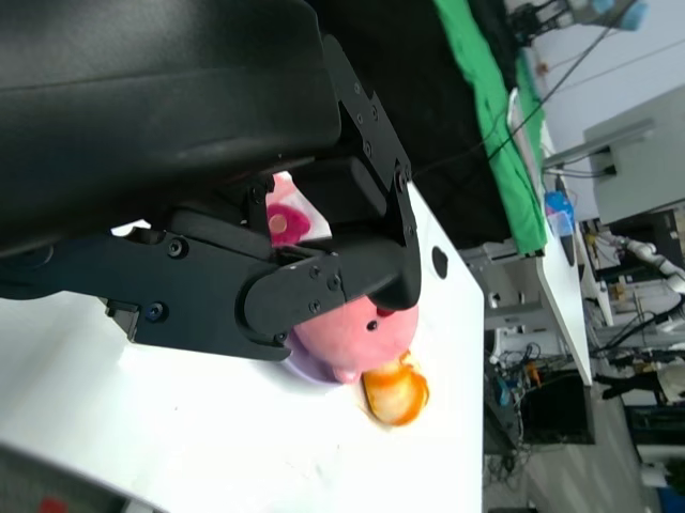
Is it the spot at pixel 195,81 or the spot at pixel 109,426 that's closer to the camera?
spot at pixel 195,81
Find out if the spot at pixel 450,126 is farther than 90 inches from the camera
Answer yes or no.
No
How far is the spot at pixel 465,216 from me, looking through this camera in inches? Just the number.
43.4
